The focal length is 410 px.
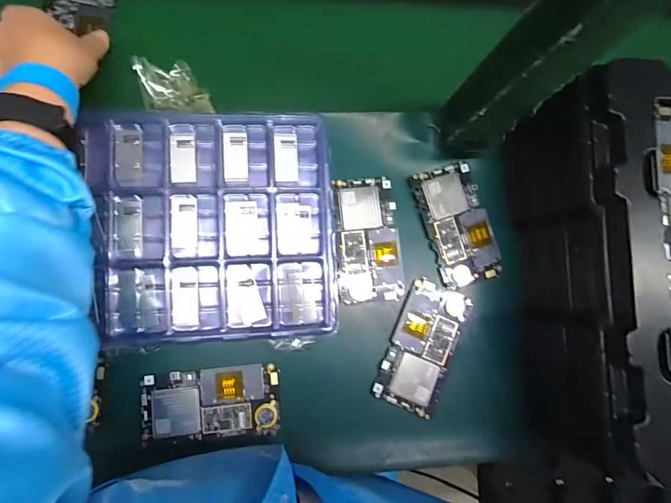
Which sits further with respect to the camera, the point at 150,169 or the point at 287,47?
the point at 287,47

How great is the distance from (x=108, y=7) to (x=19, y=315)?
351 millimetres

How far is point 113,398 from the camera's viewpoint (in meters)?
0.361

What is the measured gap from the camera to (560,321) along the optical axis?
38.2 centimetres

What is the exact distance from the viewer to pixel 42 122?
26.8 centimetres

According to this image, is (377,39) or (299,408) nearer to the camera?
(299,408)

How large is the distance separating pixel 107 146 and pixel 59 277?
161mm

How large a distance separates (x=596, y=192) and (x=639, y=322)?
0.105 m

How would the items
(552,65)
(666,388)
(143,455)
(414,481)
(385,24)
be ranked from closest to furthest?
(552,65) < (666,388) < (143,455) < (385,24) < (414,481)

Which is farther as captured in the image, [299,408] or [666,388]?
[299,408]

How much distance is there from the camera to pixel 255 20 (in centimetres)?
60.4

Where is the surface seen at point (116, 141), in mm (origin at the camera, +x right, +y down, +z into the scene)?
(-196, -98, 353)

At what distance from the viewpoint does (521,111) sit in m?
0.350

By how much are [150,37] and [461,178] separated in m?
0.483

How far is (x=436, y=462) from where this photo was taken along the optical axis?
40.4 cm

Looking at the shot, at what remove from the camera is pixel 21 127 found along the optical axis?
0.261 m

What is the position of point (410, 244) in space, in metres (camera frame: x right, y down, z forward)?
(0.076, -0.007, 0.422)

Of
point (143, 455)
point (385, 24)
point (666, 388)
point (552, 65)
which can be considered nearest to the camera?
point (552, 65)

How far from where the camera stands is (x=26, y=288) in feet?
0.718

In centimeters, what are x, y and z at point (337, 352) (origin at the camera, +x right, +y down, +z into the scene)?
(0.1, 10.0, 40.0)

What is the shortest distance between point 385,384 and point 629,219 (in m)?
0.248

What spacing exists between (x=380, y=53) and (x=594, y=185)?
36.8 cm

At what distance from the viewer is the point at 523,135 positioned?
0.421 metres
